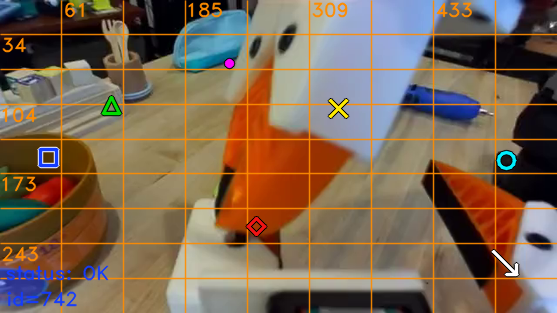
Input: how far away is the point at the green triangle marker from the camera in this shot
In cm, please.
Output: around 51.1cm
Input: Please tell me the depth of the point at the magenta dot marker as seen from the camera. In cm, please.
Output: around 73.3cm
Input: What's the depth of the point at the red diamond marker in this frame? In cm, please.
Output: around 12.0cm
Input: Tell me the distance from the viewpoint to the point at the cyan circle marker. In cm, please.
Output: around 46.3cm
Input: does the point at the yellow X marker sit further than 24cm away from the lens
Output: no
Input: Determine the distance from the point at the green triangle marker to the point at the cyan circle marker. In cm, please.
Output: around 61.0cm
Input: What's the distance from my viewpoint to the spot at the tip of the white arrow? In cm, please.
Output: around 8.5cm
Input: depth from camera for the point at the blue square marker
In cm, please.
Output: around 32.4cm
